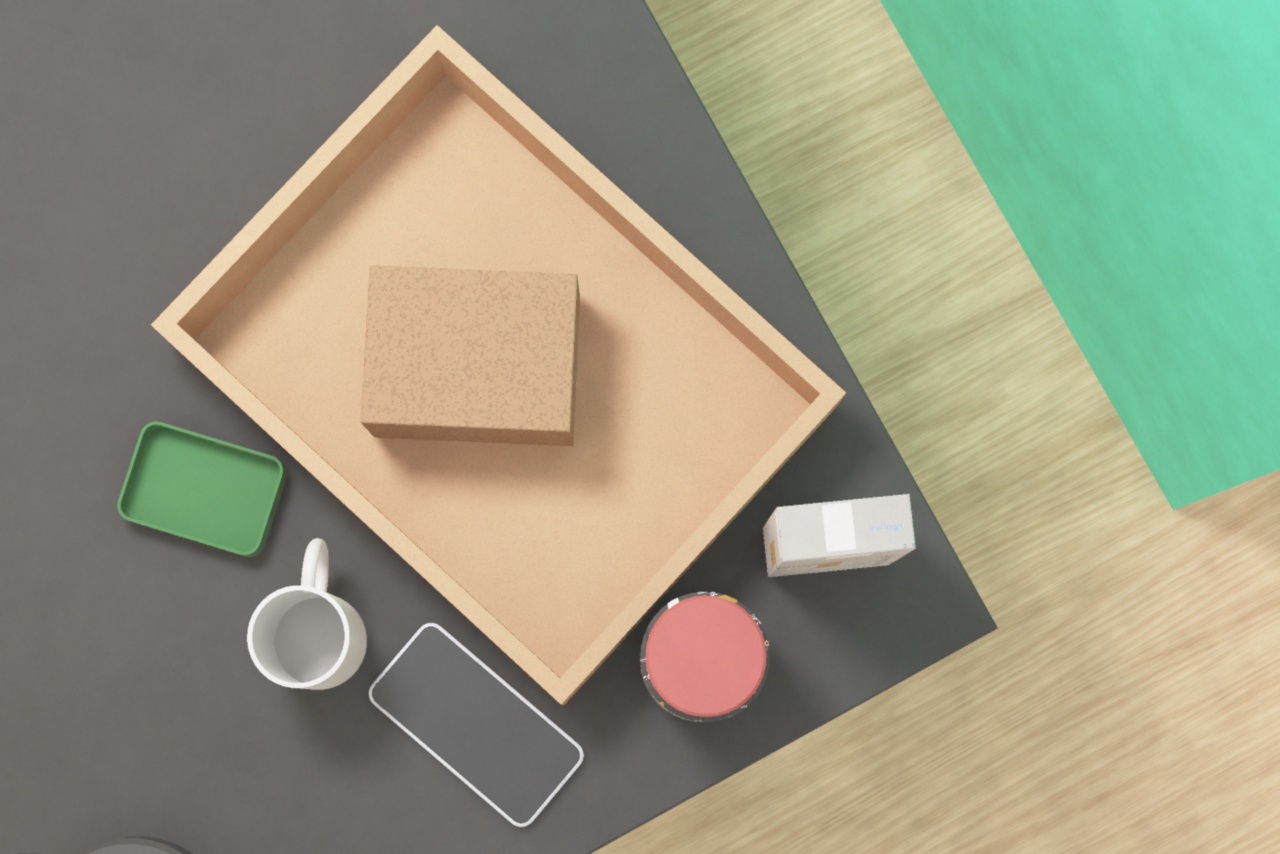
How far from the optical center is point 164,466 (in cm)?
174.6

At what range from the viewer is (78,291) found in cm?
176.5

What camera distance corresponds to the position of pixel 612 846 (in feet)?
7.963

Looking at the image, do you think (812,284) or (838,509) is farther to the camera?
(812,284)

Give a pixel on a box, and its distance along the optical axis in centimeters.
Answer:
(471, 355), 166.6 centimeters

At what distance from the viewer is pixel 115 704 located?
1728 mm

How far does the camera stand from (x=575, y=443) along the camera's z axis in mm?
1749

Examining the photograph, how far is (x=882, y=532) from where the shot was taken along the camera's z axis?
157.1 cm

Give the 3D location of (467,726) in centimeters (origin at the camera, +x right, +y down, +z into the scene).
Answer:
(-12.6, 21.9, 171.8)

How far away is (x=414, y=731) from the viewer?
5.635 feet

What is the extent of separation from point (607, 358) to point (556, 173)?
0.144 metres

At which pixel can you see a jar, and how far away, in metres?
(704, 657), 1.609 metres

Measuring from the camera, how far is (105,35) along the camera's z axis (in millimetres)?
1790

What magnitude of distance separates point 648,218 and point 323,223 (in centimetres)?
25.5

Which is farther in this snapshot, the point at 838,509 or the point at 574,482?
the point at 574,482

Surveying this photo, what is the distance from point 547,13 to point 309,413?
1.162 ft

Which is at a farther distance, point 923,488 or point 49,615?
point 923,488

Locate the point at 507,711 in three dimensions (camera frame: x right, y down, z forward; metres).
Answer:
(-0.097, 0.208, 1.719)

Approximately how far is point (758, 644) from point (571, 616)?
18.1cm
